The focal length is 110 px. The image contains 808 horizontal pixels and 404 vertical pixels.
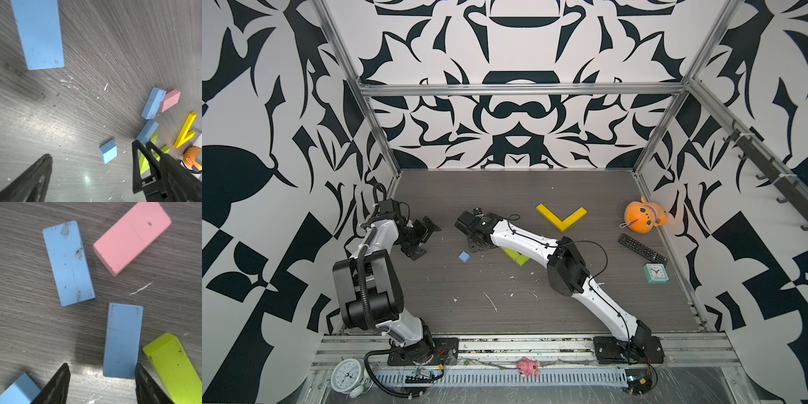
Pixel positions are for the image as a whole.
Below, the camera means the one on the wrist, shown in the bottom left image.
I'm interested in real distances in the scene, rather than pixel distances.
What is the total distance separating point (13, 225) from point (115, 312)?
121mm

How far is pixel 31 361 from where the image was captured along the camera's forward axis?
11.5cm

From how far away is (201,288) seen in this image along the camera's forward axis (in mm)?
104

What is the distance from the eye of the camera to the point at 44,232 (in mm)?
88

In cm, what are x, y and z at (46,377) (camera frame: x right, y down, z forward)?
(-5.4, 7.0, 11.5)

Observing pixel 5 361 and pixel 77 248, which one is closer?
pixel 77 248

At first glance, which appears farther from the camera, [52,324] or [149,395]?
[52,324]

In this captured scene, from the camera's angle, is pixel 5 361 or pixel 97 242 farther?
pixel 5 361

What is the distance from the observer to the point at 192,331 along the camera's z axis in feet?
0.35

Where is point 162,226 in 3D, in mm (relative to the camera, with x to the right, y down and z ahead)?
(48, -55, 87)

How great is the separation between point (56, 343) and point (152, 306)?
3.90 inches

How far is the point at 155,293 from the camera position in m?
0.11

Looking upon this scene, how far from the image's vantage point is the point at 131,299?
4.23 inches

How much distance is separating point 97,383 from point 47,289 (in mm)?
100

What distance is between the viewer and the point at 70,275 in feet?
0.30

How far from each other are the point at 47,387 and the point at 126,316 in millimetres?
69

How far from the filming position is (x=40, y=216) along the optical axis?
0.353 feet
